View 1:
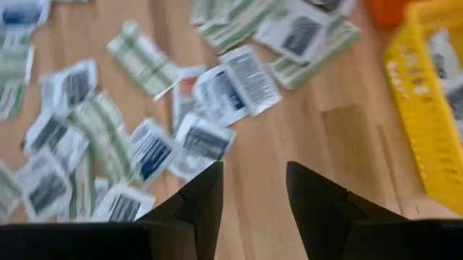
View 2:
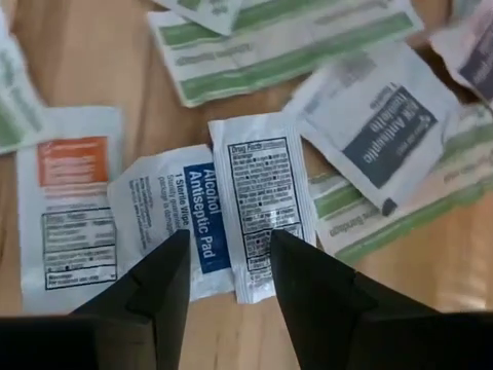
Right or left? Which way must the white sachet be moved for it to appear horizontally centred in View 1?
right

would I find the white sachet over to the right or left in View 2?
right

